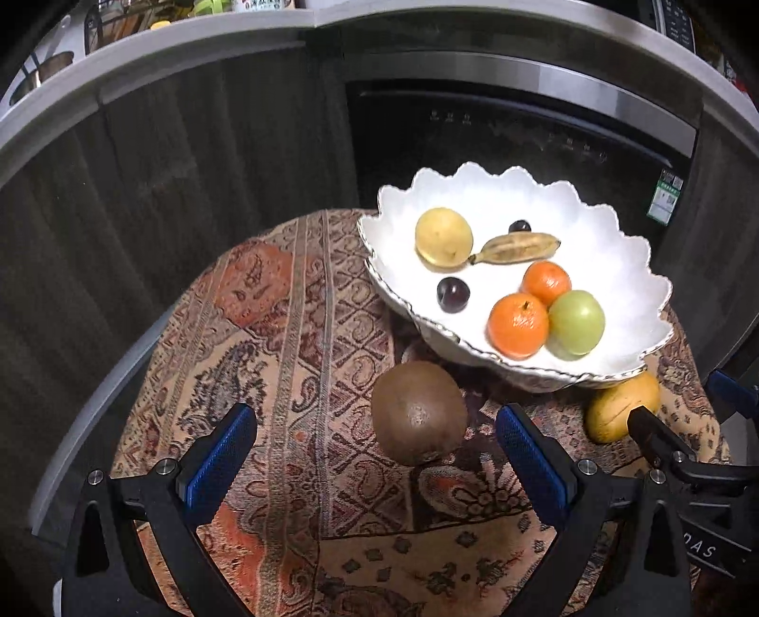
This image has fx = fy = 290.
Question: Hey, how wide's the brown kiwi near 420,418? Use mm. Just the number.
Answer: 52

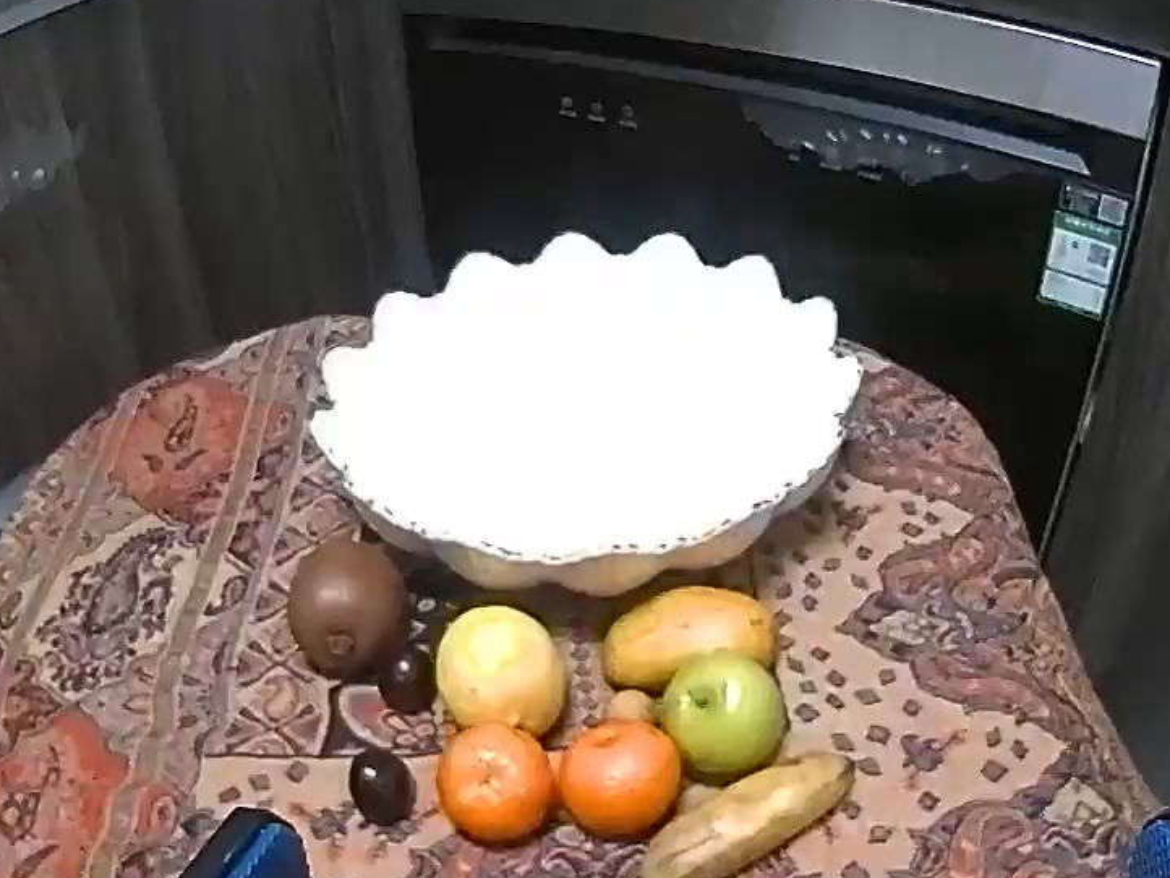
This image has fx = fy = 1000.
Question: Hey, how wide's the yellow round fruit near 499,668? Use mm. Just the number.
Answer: 54

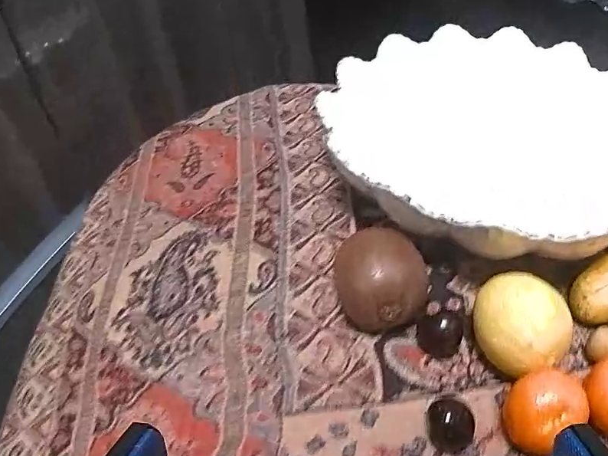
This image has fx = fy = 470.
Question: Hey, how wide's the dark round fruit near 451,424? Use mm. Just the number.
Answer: 25

